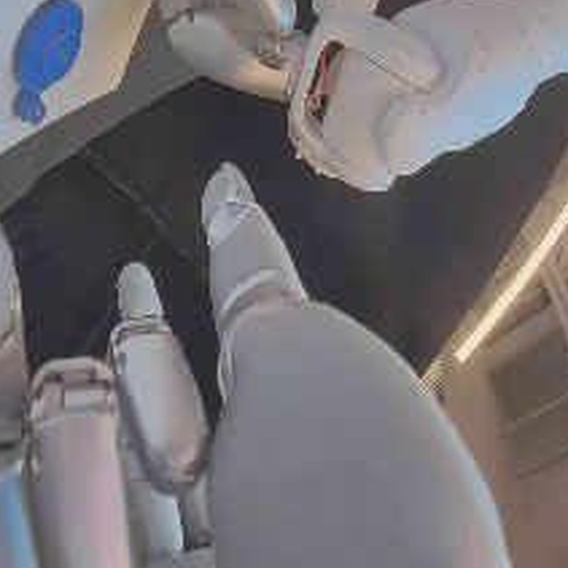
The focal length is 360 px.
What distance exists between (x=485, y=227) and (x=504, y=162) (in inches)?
6.86

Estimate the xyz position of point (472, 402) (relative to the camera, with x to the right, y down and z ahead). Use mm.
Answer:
(1264, 601, 2204)

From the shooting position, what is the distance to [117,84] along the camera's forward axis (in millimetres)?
369

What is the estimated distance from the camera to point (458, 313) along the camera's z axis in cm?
117.8

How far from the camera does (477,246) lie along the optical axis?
3.615 ft

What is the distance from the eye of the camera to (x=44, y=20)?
0.598 feet

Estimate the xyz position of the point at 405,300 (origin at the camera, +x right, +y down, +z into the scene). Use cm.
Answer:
(39.8, 3.8, 116.7)

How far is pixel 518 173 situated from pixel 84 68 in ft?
3.884

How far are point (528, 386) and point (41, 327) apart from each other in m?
3.033

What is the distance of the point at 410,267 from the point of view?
3.695ft

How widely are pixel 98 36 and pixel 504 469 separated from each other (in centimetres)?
278.0

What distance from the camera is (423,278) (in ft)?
3.741

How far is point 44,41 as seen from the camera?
7.44 inches

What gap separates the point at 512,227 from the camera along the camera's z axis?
1079mm

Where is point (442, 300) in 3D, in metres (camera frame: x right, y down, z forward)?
(0.534, 0.036, 1.170)

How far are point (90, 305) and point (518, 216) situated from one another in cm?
128.4

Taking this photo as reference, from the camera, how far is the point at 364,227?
1073 millimetres
